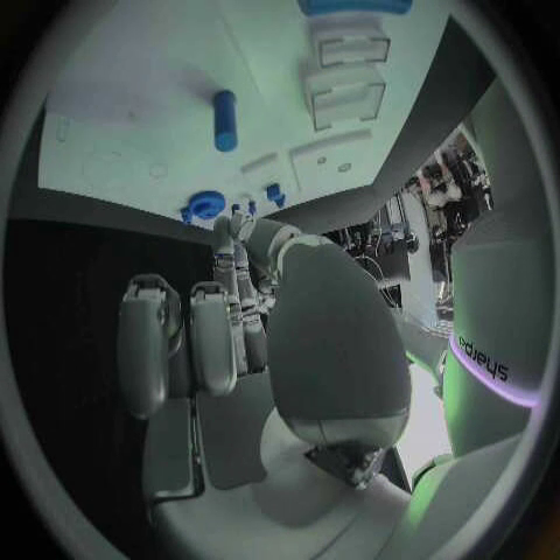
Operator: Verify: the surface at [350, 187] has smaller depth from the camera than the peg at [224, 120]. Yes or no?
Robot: No.
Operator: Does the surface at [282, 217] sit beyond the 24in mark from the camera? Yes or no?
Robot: No.
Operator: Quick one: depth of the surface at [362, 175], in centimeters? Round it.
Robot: 25cm.
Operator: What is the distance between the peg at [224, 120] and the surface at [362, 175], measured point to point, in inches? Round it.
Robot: 11in.
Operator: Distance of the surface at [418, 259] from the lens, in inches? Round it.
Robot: 83in.
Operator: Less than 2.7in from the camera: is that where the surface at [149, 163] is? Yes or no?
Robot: No.
